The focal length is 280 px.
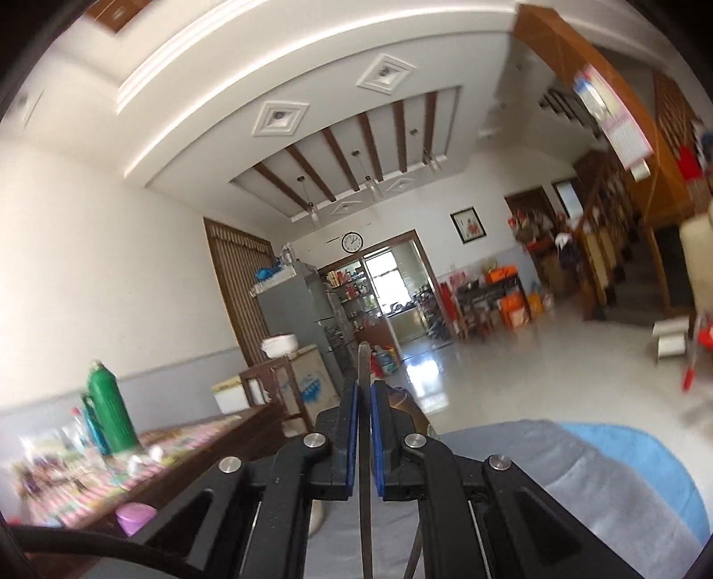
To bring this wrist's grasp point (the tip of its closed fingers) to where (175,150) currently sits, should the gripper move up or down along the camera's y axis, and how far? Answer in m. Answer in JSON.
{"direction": "up", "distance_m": 1.326}

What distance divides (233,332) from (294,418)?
1294mm

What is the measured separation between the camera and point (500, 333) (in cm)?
360.5

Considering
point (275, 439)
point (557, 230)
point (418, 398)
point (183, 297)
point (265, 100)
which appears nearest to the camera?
point (275, 439)

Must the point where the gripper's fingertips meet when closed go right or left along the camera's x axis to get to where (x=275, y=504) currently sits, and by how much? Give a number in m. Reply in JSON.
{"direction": "left", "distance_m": 0.023}

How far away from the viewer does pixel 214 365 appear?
6.551 feet

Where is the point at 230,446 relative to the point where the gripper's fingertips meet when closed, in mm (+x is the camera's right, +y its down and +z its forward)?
(-359, 327, 498)

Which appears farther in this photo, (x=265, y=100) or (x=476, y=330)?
(x=476, y=330)

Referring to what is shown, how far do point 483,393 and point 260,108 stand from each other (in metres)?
2.943

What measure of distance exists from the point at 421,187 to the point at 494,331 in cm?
271.6

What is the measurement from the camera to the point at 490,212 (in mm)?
4185

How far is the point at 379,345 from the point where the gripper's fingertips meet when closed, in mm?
4519

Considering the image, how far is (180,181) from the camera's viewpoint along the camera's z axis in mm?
1896

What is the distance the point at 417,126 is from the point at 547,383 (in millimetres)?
3016

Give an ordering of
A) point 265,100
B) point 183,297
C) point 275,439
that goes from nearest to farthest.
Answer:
1. point 275,439
2. point 265,100
3. point 183,297

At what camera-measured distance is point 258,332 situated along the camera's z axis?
2851 millimetres

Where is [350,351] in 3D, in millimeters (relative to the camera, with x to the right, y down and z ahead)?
(-133, 510, 3690)

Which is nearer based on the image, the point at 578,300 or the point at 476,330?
the point at 578,300

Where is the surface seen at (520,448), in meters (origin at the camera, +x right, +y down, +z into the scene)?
(0.325, 0.274, 0.440)

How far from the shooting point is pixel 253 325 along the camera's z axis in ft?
9.229

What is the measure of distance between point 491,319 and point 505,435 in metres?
3.941

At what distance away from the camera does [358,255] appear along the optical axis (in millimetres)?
4643

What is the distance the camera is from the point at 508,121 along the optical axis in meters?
3.000

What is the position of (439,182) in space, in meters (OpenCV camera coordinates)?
(1.385, -2.307, 4.290)

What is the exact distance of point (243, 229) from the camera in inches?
130.56

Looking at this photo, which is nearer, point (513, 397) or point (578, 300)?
point (513, 397)

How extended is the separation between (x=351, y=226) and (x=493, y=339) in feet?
9.733
